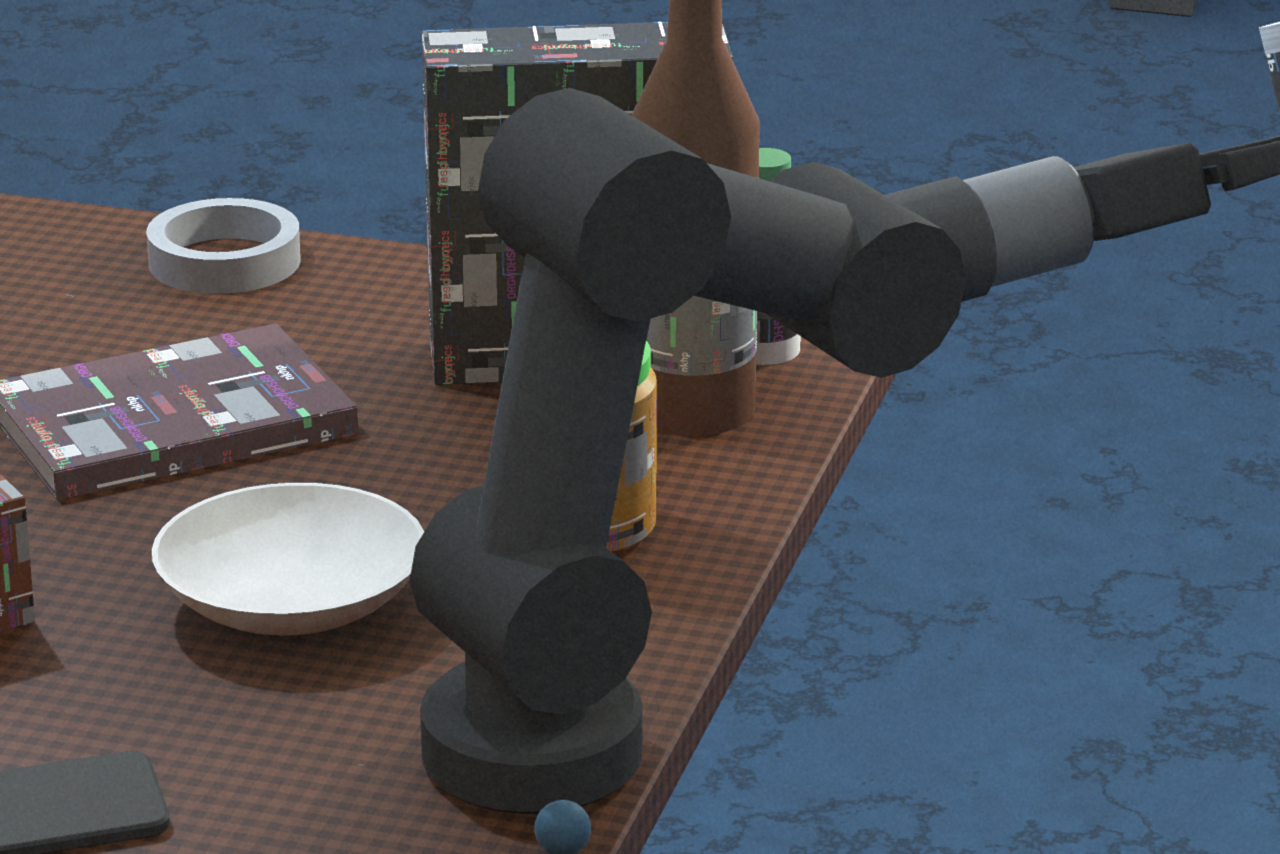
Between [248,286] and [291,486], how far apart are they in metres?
0.343

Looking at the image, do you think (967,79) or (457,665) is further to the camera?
(967,79)

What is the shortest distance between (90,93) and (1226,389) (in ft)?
5.499

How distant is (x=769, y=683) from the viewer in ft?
12.421

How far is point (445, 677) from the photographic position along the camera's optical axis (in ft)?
6.443

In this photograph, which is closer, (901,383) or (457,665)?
(457,665)

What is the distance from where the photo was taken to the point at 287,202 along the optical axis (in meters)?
4.850

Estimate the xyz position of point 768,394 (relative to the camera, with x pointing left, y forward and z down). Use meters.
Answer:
(-0.078, 2.335, -0.020)

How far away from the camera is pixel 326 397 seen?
7.512 ft

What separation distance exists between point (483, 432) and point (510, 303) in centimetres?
8.8

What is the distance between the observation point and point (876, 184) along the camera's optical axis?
4.901 meters

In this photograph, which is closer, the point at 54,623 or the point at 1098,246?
the point at 54,623

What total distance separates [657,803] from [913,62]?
3419mm

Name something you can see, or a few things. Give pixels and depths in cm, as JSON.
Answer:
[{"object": "bowl", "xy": [288, 556], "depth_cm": 214.1}]

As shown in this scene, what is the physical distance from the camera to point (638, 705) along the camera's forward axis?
1.943 metres

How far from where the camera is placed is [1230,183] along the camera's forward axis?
2015 mm

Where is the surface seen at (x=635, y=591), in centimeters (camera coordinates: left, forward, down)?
(0.2, 189.1, 8.1)

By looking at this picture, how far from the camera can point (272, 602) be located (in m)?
2.097
